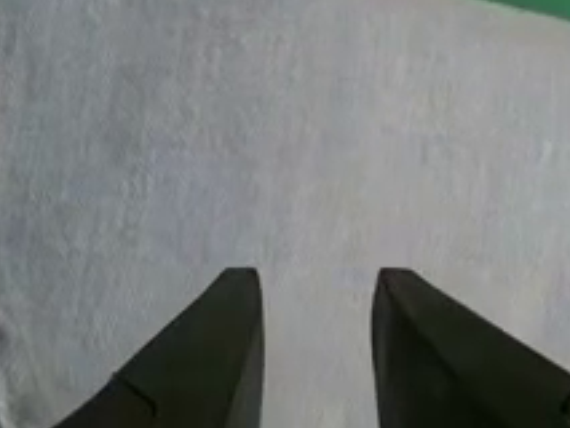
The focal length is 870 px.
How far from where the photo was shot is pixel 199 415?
6.8 centimetres

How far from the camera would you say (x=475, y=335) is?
87 millimetres

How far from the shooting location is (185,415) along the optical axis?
68 mm

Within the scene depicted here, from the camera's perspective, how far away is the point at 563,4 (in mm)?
265

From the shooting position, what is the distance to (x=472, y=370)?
0.08m

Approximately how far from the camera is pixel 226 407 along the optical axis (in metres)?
0.07
